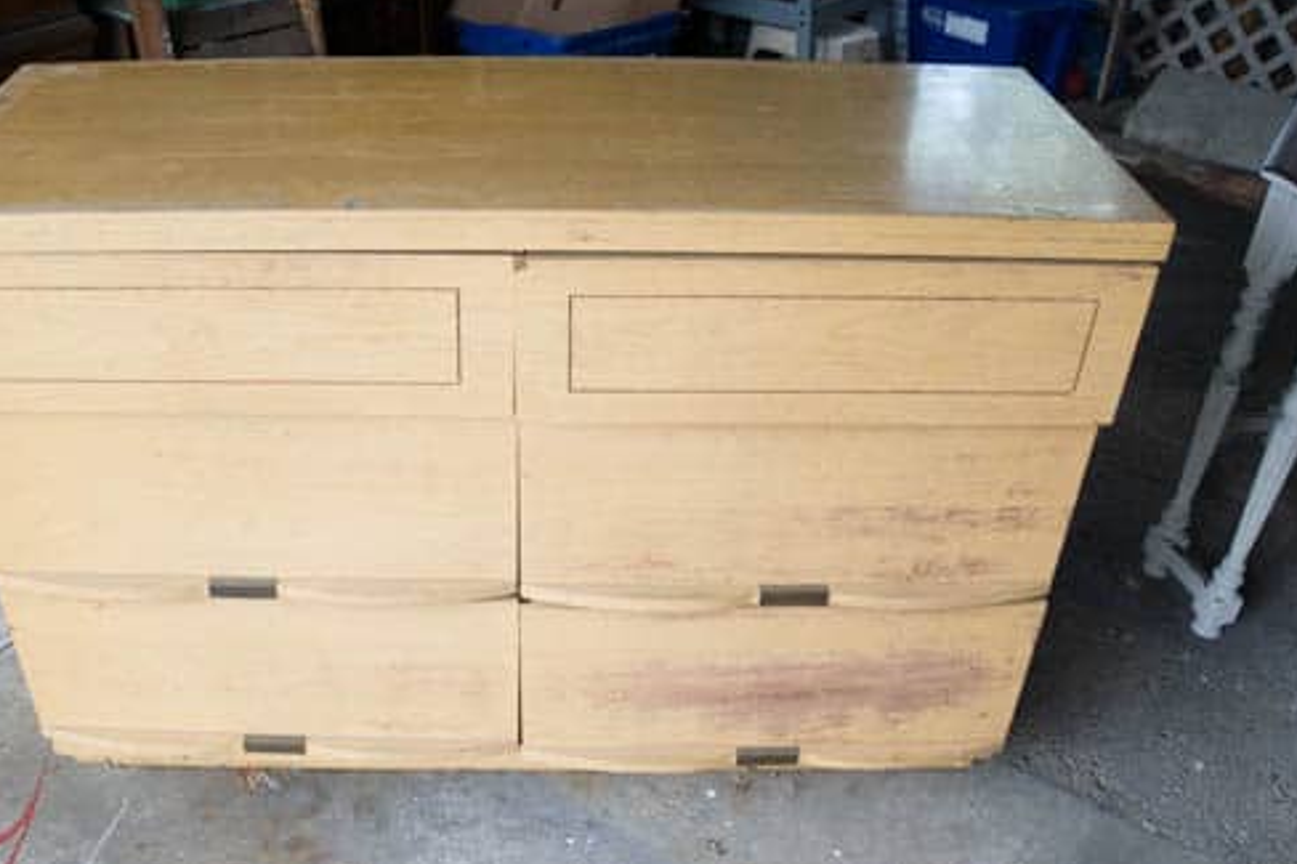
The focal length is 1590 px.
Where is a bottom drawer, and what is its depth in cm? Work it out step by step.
Pixel: (772, 684)
Edge pixels: (527, 689), (1021, 679)
Size in the image = sqrt((1021 - 527)^2 + (689 - 679)^2) = 494 px
True size: about 57.8 cm
Depth = focal length * true size / size in the image = 1590 * 57.8 / 494 = 186.0 cm
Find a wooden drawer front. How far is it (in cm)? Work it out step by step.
Pixel: (827, 338)
Edge pixels: (519, 344), (1136, 338)
Size in the image = sqrt((1136 - 519)^2 + (344 - 338)^2) = 617 px
True size: about 61.4 cm
Depth = focal length * true size / size in the image = 1590 * 61.4 / 617 = 158.2 cm
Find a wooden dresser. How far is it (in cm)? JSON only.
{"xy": [522, 402], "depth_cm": 163.4}
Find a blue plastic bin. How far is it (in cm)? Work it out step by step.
Pixel: (570, 43)
Edge pixels: (458, 41), (676, 35)
Size in the image = sqrt((676 - 458)^2 + (41 - 35)^2) = 218 px
True size: about 50.4 cm
Depth = focal length * true size / size in the image = 1590 * 50.4 / 218 = 367.6 cm
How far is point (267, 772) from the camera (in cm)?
197.8
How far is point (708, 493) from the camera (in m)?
1.710
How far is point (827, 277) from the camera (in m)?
1.554
